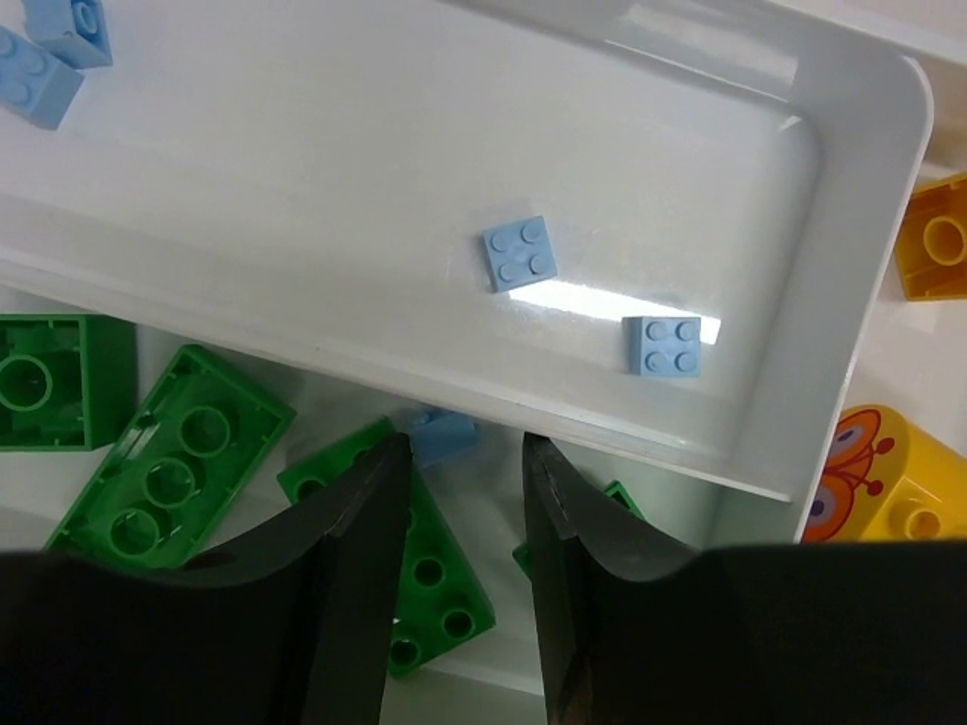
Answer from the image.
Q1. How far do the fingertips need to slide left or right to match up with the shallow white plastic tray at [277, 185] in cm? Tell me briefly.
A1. 5.0 cm to the left, roughly.

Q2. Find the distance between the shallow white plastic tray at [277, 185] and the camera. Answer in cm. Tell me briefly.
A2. Maybe 15.7 cm.

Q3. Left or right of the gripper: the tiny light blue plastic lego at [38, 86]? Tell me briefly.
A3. Going by the photo, left.

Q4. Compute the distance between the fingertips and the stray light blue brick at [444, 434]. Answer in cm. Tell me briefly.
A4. About 1.0 cm from the stray light blue brick at [444, 434].

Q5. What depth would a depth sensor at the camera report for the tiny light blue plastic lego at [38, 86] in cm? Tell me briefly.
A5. About 14.3 cm from the camera.

